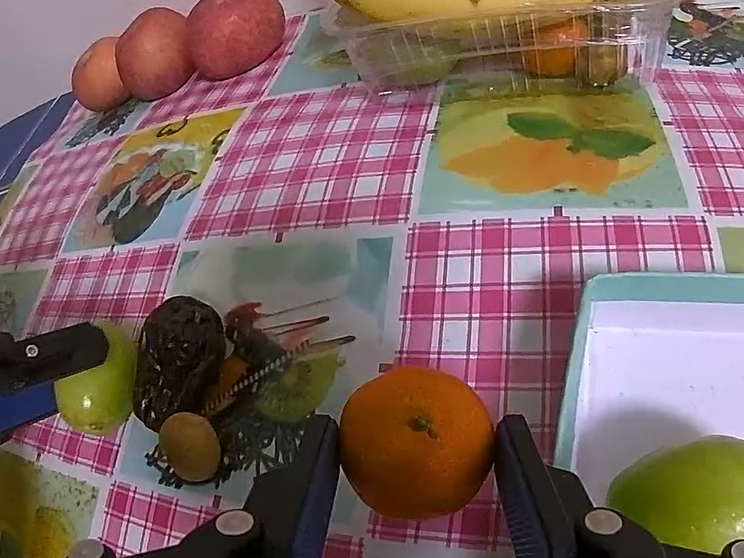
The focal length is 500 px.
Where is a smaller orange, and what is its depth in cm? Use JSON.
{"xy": [416, 430], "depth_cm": 10.8}
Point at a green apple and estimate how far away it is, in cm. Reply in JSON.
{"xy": [710, 493], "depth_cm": 10.0}
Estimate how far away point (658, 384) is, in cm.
14.9
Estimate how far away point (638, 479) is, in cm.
11.6
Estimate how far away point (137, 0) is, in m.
0.37
